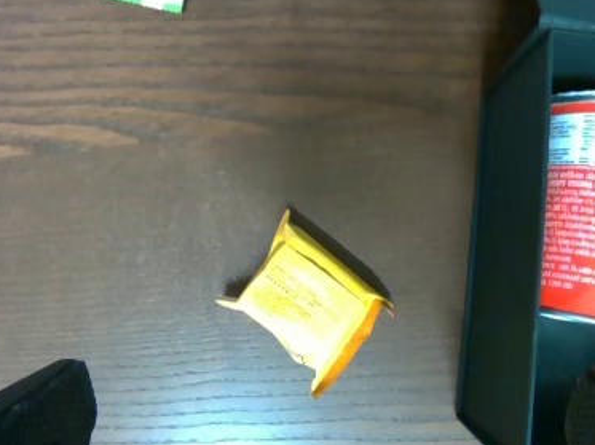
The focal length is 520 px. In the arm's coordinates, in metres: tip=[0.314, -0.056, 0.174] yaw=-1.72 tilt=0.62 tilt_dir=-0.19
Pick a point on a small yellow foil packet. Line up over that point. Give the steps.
Small yellow foil packet: pixel (303, 299)
Going straight down, the gripper lands at: (313, 328)
Error right in the picture ≈ -0.005 m
Error up in the picture ≈ 0.014 m
Picture right, in the arm's axes = (cos(yaw), sin(yaw)) = (cos(-1.72), sin(-1.72)) = (-0.149, -0.989)
Picture up, in the arm's axes = (-sin(yaw), cos(yaw)) = (0.989, -0.149)
Move = error right * picture right + error up * picture up = -0.005 * (-0.149, -0.989) + 0.014 * (0.989, -0.149) = (0.015, 0.003) m
New position = tip + move = (0.314, -0.056) + (0.015, 0.003) = (0.329, -0.053) m
Length of the move = sqrt(0.015^2 + 0.003^2) = 0.015 m
Lined up already (within 0.02 m)? 0.015 < 0.02, so yes
